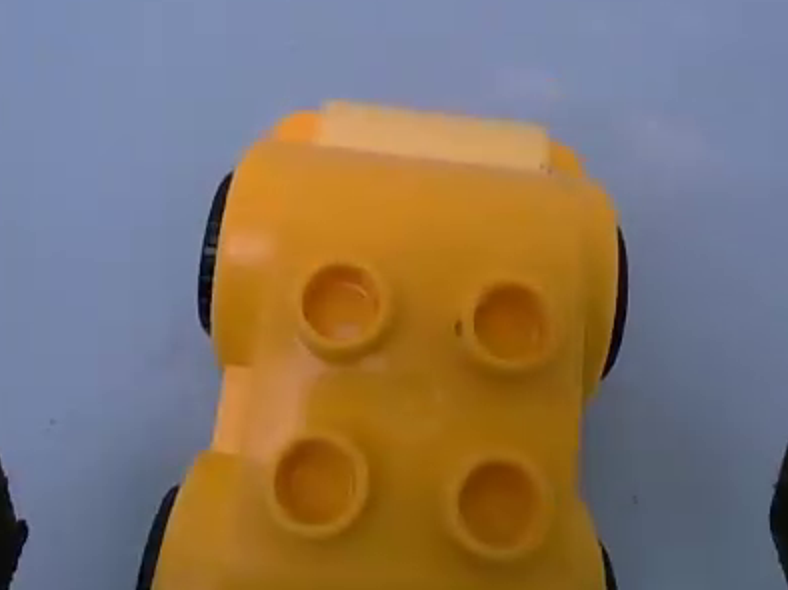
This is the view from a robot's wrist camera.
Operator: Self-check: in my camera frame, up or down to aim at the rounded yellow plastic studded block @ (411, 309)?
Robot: up
